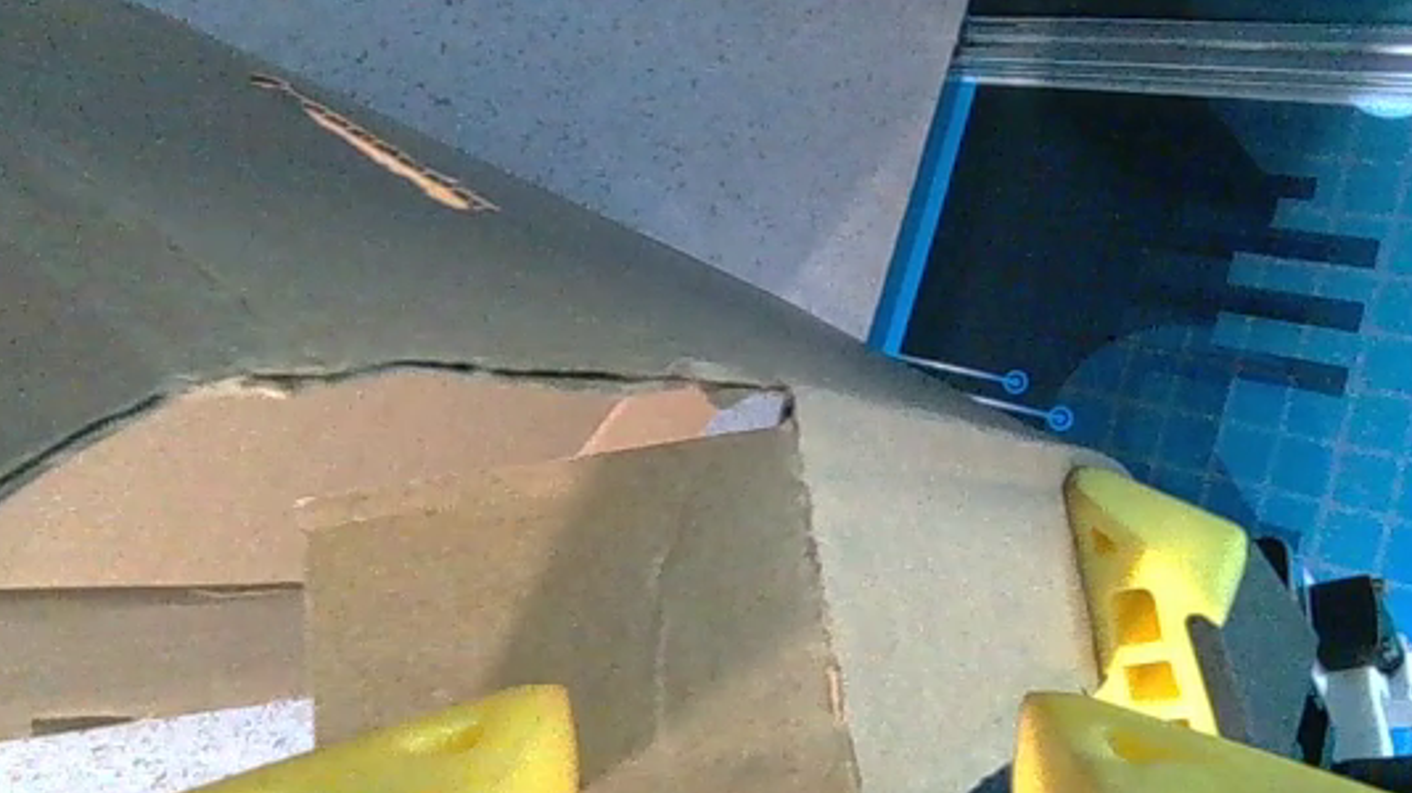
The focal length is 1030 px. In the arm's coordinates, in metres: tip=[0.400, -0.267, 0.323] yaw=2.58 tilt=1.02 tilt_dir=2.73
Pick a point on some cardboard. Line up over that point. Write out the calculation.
Cardboard: at (112, 540)
Spot straight below the gripper: (668, 690)
Error right in the image: about 0.065 m (as if seen from straight overhead; perspective puts the point's pixel left of the landing spot)
Error up in the image: about -0.101 m (as if seen from straight overhead; perspective puts the point's pixel above the landing spot)
Image right, in the arm's axes = (cos(yaw), sin(yaw)) = (cos(2.58), sin(2.58)) = (-0.846, 0.533)
Image up, in the arm's axes = (-sin(yaw), cos(yaw)) = (-0.533, -0.846)
Move = error right * image right + error up * image up = 0.065 * (-0.846, 0.533) + (-0.101) * (-0.533, -0.846) = (-0.001, 0.120) m
Target = tip + move = (0.400, -0.267) + (-0.001, 0.120) = (0.399, -0.147) m
Distance to move = sqrt((-0.001)^2 + 0.120^2) = 0.120 m
Lined up before moving (within 0.02 m)? 0.120 >= 0.02, so no
